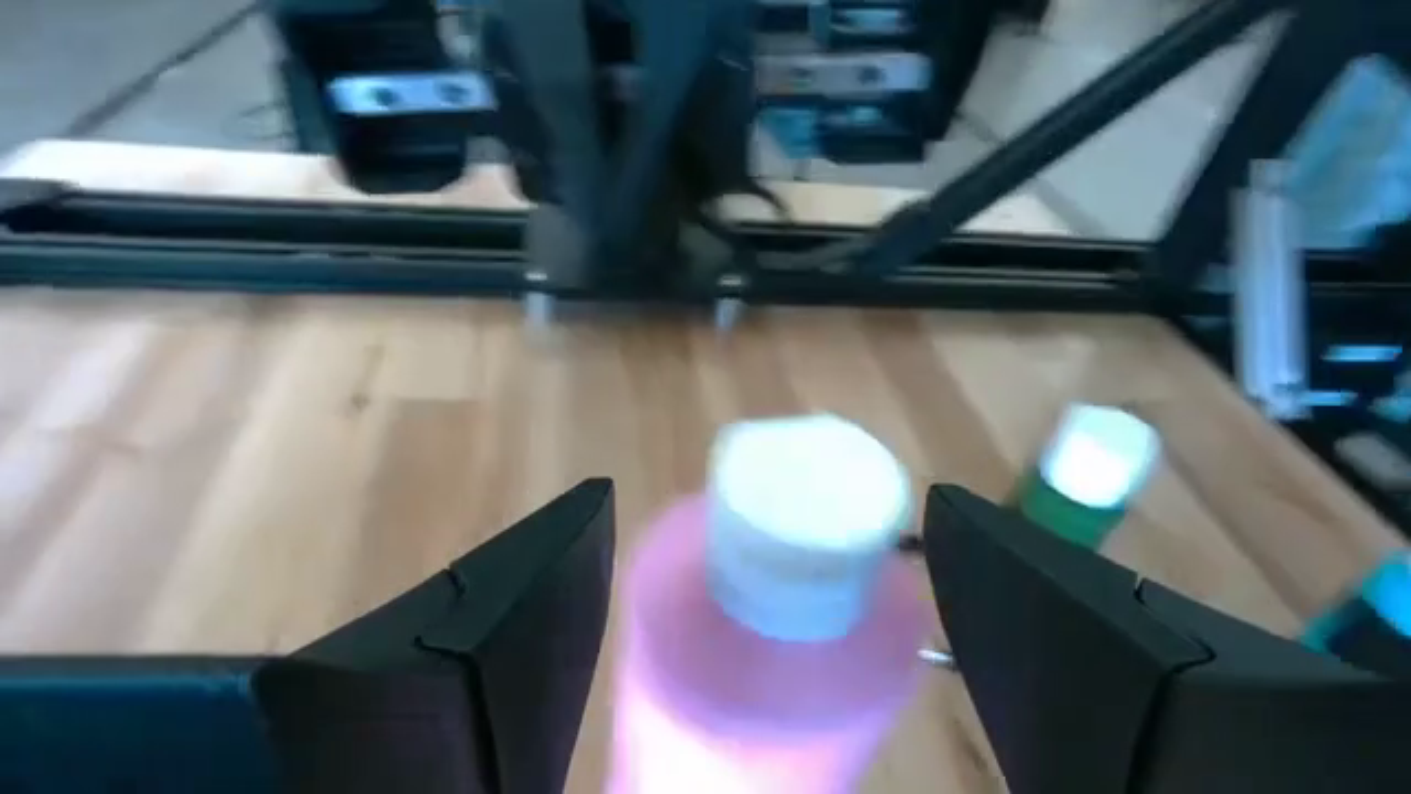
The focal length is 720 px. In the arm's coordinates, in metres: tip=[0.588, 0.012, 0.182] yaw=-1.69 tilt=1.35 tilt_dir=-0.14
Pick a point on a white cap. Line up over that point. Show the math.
White cap: at (805, 512)
Where the gripper would land: (775, 527)
Error right in the picture ≈ 0.001 m
Error up in the picture ≈ -0.011 m (measured parallel to the ground, though from here the point appears above the landing spot)
Picture right, in the arm's axes = (cos(yaw), sin(yaw)) = (cos(-1.69), sin(-1.69)) = (-0.119, -0.993)
Picture up, in the arm's axes = (-sin(yaw), cos(yaw)) = (0.993, -0.119)
Move = error right × picture right + error up × picture up = 0.001 × (-0.119, -0.993) + (-0.011) × (0.993, -0.119) = (-0.011, 0.000) m
New position = tip + move = (0.588, 0.012) + (-0.011, 0.000) = (0.577, 0.012) m
Length of the move = √((-0.011)² + 0.000²) = 0.011 m
Lined up before the move (within 0.02 m)? 0.011 < 0.02, so yes
